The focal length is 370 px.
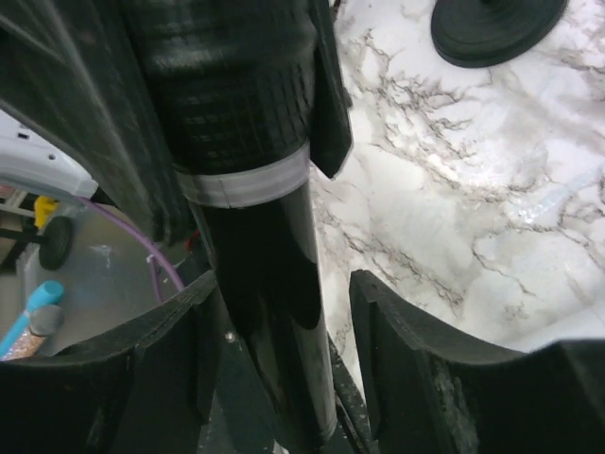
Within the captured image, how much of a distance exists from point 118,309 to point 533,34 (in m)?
0.579

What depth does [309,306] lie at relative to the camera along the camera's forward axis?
0.118 meters

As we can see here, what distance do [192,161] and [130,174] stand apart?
1.3 cm

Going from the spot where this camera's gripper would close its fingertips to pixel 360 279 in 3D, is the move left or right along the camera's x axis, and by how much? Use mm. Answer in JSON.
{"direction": "right", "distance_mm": 25}

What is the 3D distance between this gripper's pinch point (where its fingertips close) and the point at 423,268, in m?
0.194

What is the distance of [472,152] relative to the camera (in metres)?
0.311

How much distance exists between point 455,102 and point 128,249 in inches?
19.48

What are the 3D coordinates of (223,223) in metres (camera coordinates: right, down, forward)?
(-0.020, -0.001, 0.091)

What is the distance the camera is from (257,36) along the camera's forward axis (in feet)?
0.222

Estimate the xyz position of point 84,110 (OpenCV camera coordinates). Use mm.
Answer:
(-47, -25, 78)

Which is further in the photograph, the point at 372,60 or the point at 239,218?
the point at 372,60

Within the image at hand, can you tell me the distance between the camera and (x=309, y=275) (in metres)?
0.112

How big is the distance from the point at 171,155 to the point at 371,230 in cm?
28.5

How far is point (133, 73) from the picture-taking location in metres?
0.064

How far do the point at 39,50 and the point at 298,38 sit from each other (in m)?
0.055

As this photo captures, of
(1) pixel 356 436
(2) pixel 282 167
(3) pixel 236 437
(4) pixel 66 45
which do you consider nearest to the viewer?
(4) pixel 66 45

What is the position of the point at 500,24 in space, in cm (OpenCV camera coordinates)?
(16.5, -17.3, 31.0)

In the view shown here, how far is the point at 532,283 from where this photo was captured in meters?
0.264

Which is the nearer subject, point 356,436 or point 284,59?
point 284,59

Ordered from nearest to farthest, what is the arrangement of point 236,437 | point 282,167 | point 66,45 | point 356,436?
point 66,45, point 282,167, point 356,436, point 236,437

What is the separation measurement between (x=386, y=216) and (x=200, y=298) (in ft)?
0.852

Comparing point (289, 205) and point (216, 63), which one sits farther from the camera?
point (289, 205)

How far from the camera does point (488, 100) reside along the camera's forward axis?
31.4 centimetres

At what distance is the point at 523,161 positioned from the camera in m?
0.287

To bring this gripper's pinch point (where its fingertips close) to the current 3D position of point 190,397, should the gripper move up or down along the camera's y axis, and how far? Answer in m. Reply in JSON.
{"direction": "down", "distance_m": 0.018}

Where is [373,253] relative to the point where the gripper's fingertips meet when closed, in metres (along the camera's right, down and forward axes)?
(0.069, 0.003, 0.192)

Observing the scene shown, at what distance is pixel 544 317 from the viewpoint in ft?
0.837
